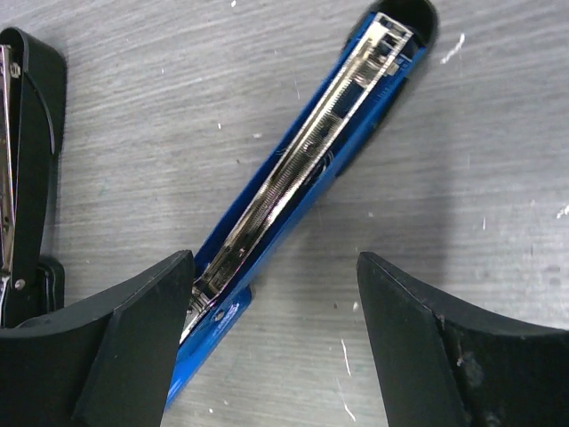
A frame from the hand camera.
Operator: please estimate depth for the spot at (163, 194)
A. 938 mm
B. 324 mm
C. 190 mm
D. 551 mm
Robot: C
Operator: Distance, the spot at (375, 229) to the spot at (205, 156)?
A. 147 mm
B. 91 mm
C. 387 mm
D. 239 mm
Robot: B
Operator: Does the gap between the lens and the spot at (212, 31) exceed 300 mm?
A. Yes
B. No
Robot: B
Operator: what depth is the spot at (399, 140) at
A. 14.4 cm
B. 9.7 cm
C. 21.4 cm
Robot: A
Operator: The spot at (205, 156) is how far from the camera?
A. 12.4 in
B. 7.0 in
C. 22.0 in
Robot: B
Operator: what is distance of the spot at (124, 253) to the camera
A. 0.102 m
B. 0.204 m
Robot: B
